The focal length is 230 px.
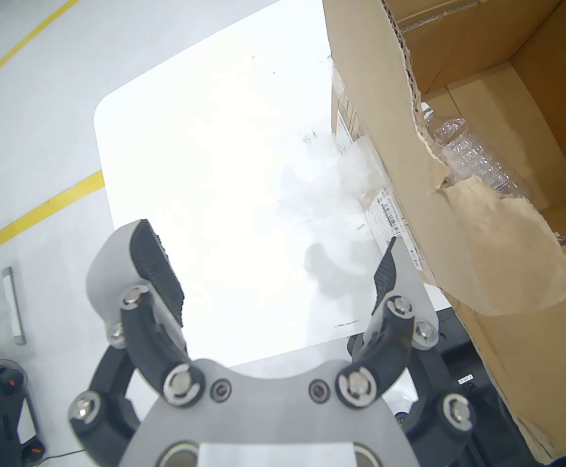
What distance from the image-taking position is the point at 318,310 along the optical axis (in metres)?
0.361

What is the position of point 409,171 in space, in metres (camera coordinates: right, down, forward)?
(0.071, -0.035, 0.129)

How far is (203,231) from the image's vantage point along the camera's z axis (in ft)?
1.308

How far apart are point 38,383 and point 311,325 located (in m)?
1.787

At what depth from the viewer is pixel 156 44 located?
1.157m

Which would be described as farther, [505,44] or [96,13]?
[96,13]

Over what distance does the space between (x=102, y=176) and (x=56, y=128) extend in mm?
530

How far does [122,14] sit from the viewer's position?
1.215 m

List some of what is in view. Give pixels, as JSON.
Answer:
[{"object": "loose paper strip", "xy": [502, 251]}]

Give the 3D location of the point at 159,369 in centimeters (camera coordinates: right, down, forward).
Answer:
(-3.6, 4.0, 6.6)

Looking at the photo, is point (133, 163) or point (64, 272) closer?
point (133, 163)

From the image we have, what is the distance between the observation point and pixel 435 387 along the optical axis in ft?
0.240

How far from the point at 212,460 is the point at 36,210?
1.878 metres

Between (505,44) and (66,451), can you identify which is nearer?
(505,44)

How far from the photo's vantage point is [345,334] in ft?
1.160

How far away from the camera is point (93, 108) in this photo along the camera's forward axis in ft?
3.937

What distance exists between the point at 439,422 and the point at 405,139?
0.373ft

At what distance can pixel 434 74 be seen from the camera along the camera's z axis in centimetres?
30.0
